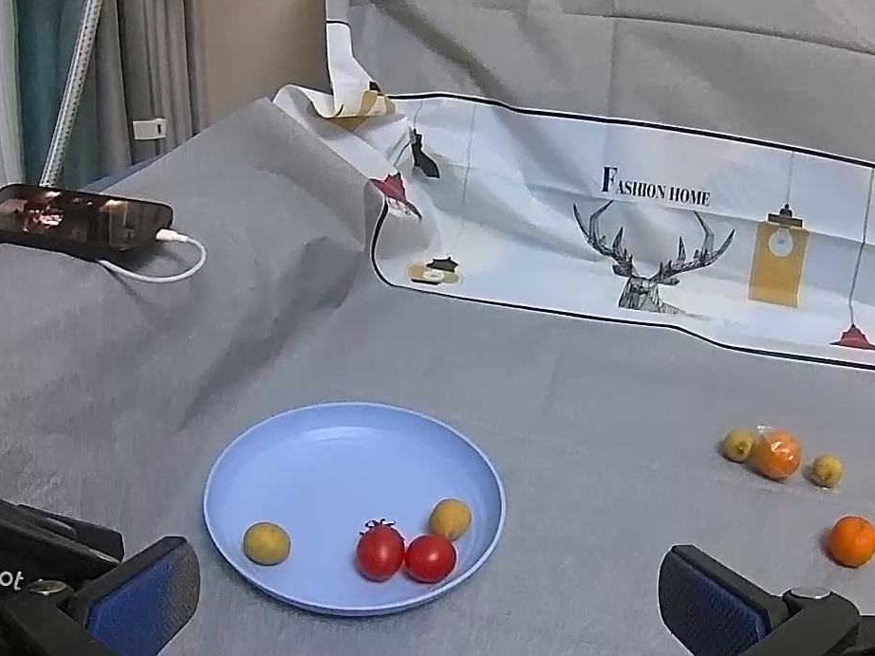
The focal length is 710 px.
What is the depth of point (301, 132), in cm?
62.1
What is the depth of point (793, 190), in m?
0.699
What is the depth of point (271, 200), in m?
0.596
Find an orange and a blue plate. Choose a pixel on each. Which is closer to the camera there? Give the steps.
Orange: pixel (850, 541), depth: about 43.5 cm
Blue plate: pixel (328, 469), depth: about 50.1 cm
Comparison: 43.5 < 50.1
Closer: orange
